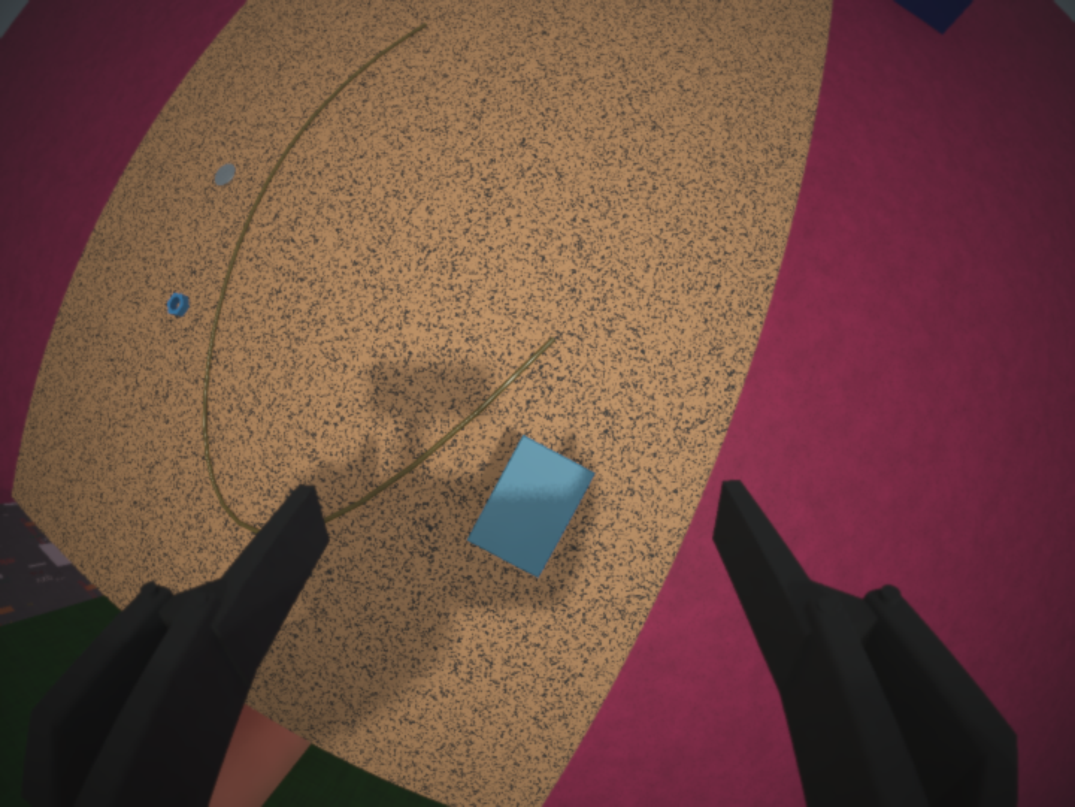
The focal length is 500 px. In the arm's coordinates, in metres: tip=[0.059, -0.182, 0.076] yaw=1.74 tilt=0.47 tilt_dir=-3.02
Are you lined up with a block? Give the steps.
Block: at (530, 505)
Spot straight below the gripper: (524, 486)
Offset right in the picture ≈ 0.002 m
Offset up in the picture ≈ -0.010 m
Picture right, in the arm's axes = (cos(yaw), sin(yaw)) = (cos(1.74), sin(1.74)) = (-0.168, 0.986)
Picture up, in the arm's axes = (-sin(yaw), cos(yaw)) = (-0.986, -0.168)
Move = offset right · picture right + offset up · picture up = 0.002 · (-0.168, 0.986) + (-0.010) · (-0.986, -0.168) = (0.010, 0.004) m
New position = tip + move = (0.059, -0.182) + (0.010, 0.004) = (0.069, -0.178) m
Distance to move = √(0.010² + 0.004²) = 0.011 m
Lined up (within 0.02 m)? 0.011 < 0.02, so yes
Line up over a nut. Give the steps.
Nut: at (175, 302)
Spot straight below the gripper: (524, 486)
Offset right in the picture ≈ -0.269 m
Offset up in the picture ≈ 0.126 m
Picture right, in the arm's axes = (cos(yaw), sin(yaw)) = (cos(1.74), sin(1.74)) = (-0.168, 0.986)
Picture up, in the arm's axes = (-sin(yaw), cos(yaw)) = (-0.986, -0.168)
Move = offset right · picture right + offset up · picture up = -0.269 · (-0.168, 0.986) + 0.126 · (-0.986, -0.168) = (-0.079, -0.286) m
New position = tip + move = (0.059, -0.182) + (-0.079, -0.286) = (-0.020, -0.468) m
Distance to move = √((-0.079)² + (-0.286)²) = 0.297 m
Lined up to begin with (within 0.02 m)? 0.297 ≥ 0.02, so no
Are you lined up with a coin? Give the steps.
Coin: at (224, 174)
Spot straight below the gripper: (524, 486)
Offset right in the picture ≈ -0.241 m
Offset up in the picture ≈ 0.233 m
Picture right, in the arm's axes = (cos(yaw), sin(yaw)) = (cos(1.74), sin(1.74)) = (-0.168, 0.986)
Picture up, in the arm's axes = (-sin(yaw), cos(yaw)) = (-0.986, -0.168)
Move = offset right · picture right + offset up · picture up = -0.241 · (-0.168, 0.986) + 0.233 · (-0.986, -0.168) = (-0.189, -0.277) m
New position = tip + move = (0.059, -0.182) + (-0.189, -0.277) = (-0.130, -0.459) m
Distance to move = √((-0.189)² + (-0.277)²) = 0.335 m
Lined up (within 0.02 m)? 0.335 ≥ 0.02, so no
